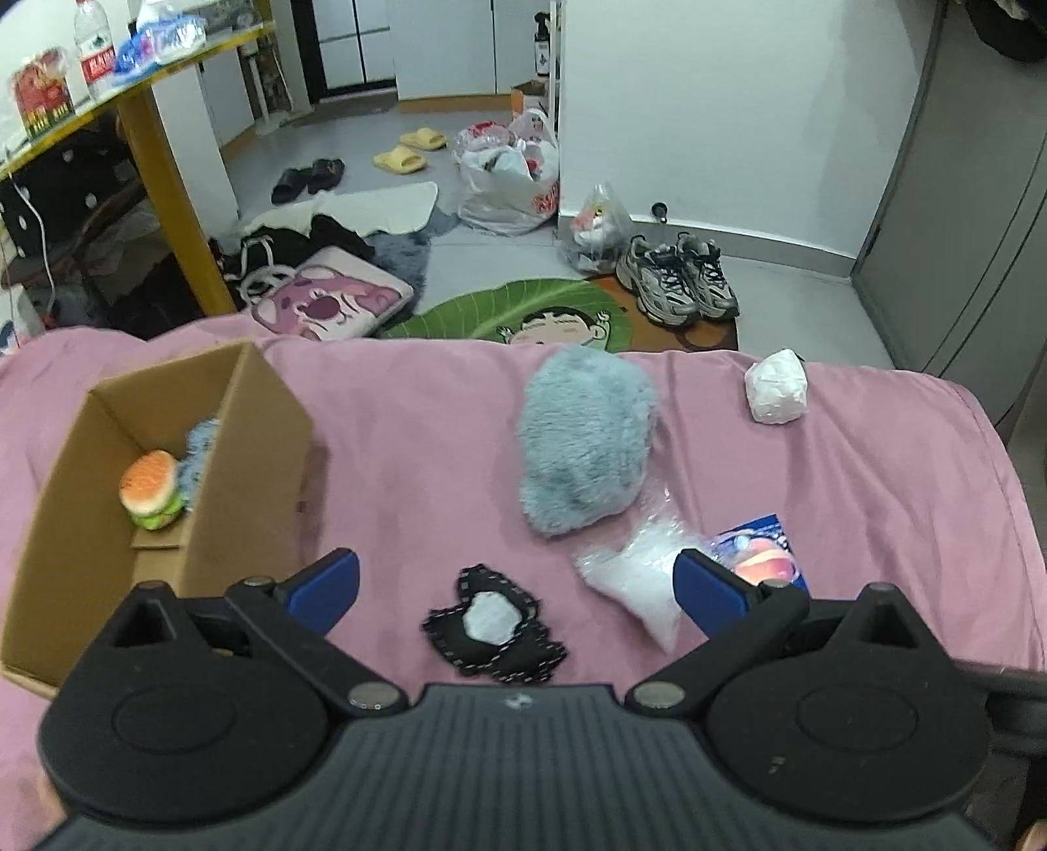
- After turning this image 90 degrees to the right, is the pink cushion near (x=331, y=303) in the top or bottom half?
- Top.
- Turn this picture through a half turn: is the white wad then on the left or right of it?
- Left.
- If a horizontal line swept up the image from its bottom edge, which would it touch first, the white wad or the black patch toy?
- The black patch toy.
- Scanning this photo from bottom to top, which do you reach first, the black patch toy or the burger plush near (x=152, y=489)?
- The black patch toy.
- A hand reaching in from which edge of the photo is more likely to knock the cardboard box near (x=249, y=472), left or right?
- Left.
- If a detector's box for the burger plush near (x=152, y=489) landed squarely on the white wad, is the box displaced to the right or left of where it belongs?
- Right.
